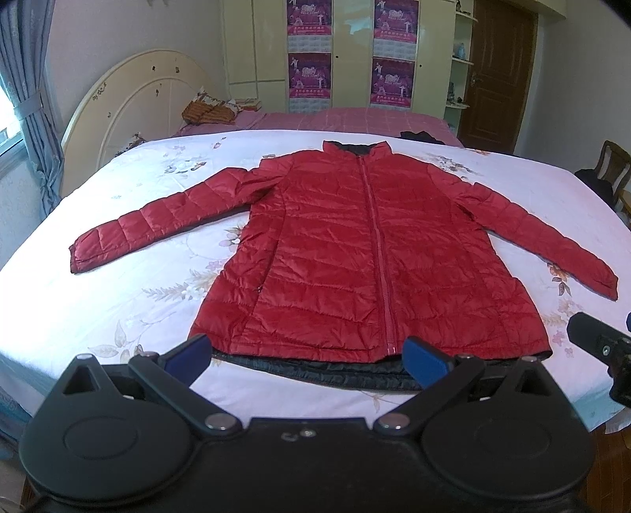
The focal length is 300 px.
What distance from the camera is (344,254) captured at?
1.302 feet

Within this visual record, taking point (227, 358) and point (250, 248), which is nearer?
point (227, 358)

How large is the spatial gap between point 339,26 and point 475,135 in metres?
1.918

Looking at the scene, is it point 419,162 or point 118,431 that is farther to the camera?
point 419,162

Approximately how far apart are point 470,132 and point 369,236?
10.555 ft

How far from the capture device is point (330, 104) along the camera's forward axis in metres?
2.357

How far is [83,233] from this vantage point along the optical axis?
49.6 cm

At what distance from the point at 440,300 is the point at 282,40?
261.1 cm

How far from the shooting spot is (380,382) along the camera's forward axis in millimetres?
273

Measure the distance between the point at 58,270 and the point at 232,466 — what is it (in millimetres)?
590

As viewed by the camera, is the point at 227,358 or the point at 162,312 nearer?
the point at 227,358

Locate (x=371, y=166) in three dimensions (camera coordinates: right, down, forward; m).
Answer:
(0.145, -0.229, 0.628)

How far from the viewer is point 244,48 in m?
2.019

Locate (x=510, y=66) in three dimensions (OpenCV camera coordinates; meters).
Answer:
(2.197, -2.184, 2.018)

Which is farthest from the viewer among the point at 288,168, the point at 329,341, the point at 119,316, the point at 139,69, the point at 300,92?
the point at 300,92

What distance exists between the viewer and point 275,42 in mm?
1973

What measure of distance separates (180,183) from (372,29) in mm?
2319

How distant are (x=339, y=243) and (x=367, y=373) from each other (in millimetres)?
196

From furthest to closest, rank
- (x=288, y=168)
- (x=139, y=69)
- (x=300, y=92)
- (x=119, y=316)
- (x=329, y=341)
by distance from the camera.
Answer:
(x=300, y=92) > (x=139, y=69) > (x=288, y=168) > (x=119, y=316) > (x=329, y=341)

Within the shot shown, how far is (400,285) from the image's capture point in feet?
1.123

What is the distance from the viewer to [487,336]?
285mm

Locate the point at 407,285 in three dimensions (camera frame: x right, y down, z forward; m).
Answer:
(0.121, 0.023, 0.343)

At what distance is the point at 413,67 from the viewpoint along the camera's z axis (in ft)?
6.563
